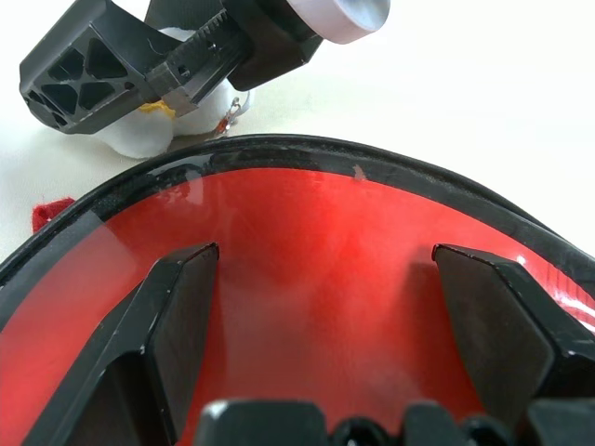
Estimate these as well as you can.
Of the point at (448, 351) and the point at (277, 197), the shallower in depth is the point at (448, 351).
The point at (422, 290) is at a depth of 102 millimeters.
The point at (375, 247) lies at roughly 111 millimeters from the camera.
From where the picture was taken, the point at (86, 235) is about 112 millimeters away.
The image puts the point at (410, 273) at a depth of 105 millimeters.
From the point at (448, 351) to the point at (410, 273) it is 23 millimeters.
